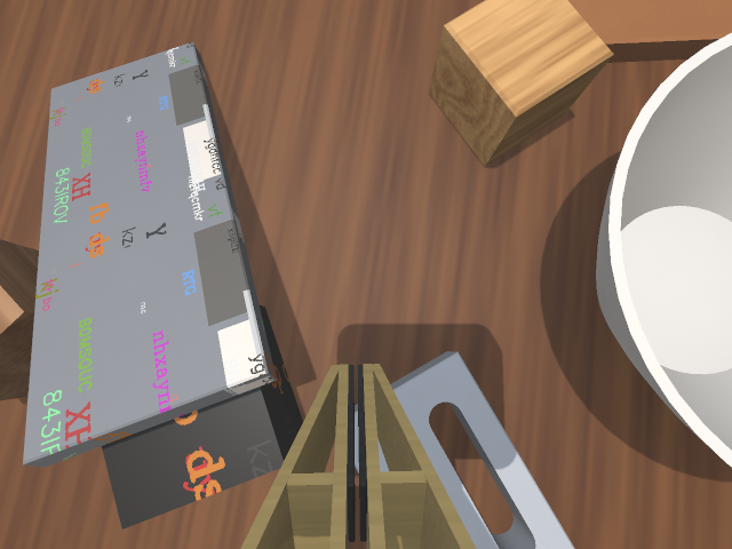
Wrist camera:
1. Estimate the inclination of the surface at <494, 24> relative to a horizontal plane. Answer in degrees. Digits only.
0
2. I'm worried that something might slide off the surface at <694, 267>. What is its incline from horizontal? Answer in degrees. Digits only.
0
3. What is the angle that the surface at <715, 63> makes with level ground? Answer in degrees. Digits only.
70
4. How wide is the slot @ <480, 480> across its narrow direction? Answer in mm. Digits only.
11
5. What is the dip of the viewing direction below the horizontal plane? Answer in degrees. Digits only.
80
